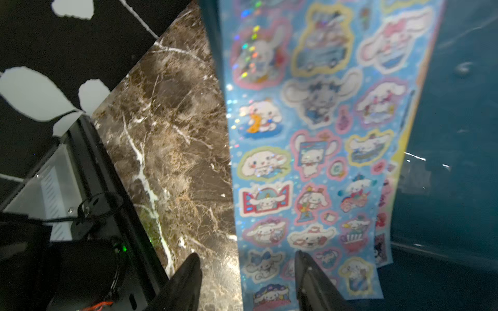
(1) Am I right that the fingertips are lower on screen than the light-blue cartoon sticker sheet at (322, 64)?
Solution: yes
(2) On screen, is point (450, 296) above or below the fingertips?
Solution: below
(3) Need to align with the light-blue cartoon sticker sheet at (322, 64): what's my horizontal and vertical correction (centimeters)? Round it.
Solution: right: 3 centimeters / up: 9 centimeters
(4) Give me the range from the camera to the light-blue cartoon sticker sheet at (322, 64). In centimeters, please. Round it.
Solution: 7 centimeters
